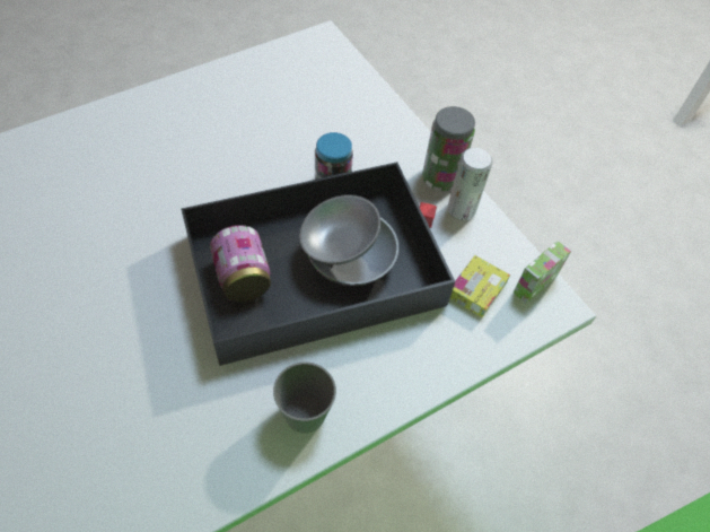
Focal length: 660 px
Question: What depth does the camera see the jar at (240,263) at? (in centimeters)
Answer: Approx. 101.2 centimeters.

Question: Given point (584,94) and point (250,506), return the one farther from the camera.
Answer: Point (584,94).

Question: How much further away from here is point (650,122) than point (235,228)? (in centimeters)
Answer: Approx. 135.0 centimeters.

Question: depth of the box at (479,286)
(in centimeters)
Answer: Approx. 108.1 centimeters.

Question: Can you tell how far the cup at (305,395) is from the camera? (in centimeters)
Answer: Approx. 98.1 centimeters.

Question: which of point (309,116) and point (356,253) does the camera see from farther away
Answer: Point (309,116).

Question: What's the camera's distance to point (345,151)? (in centimeters)
Answer: Approx. 112.8 centimeters.

